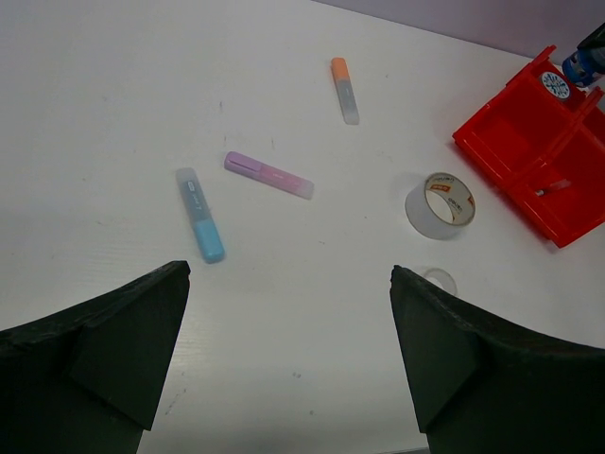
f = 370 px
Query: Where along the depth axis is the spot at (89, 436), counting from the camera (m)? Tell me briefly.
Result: It's about 0.083 m away.
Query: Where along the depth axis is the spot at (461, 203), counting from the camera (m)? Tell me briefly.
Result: It's about 0.533 m away.
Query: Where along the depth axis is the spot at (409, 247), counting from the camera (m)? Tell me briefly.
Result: It's about 0.507 m away.
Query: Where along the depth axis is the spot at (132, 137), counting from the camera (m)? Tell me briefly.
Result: It's about 0.446 m away.
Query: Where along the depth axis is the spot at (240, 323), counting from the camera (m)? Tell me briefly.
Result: It's about 0.402 m away.
